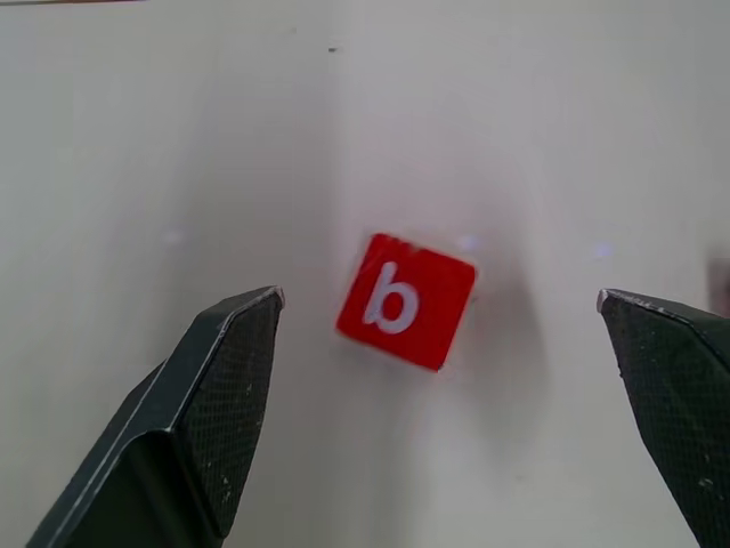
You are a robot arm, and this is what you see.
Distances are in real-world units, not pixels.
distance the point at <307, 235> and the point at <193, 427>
71 millimeters
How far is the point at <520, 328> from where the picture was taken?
117 millimeters
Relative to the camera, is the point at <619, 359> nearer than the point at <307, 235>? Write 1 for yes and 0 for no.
1
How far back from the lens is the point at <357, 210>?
126 millimeters
